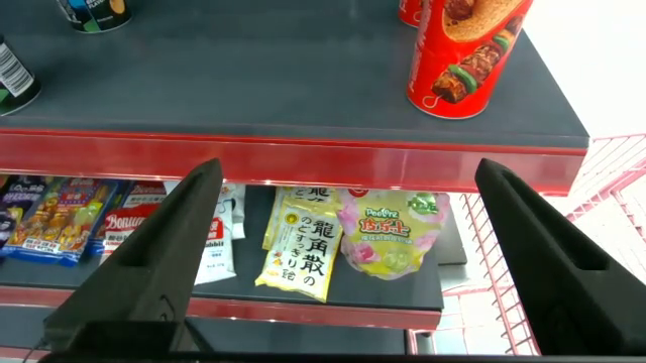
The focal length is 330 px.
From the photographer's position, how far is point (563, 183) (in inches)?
9.97

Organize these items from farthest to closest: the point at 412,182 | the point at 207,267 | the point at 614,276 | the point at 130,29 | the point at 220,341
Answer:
the point at 220,341 > the point at 207,267 > the point at 130,29 > the point at 412,182 > the point at 614,276

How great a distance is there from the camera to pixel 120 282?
0.228 feet

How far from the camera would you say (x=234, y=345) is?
904 mm

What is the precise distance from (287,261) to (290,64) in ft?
1.283

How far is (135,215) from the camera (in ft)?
2.146

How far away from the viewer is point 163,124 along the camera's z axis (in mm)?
259

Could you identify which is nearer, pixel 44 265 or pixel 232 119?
pixel 232 119

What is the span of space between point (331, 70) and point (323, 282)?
404 millimetres

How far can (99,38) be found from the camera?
0.358 meters

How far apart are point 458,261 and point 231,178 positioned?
40.79 inches

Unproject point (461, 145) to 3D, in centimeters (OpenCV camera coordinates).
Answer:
(10.4, -2.7, 24.4)

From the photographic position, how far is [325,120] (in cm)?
25.6

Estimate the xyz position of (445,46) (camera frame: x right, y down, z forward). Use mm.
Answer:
(82, -89, 215)

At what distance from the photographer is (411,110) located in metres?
0.262

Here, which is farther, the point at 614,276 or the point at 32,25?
the point at 32,25

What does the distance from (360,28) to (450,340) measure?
91.7cm
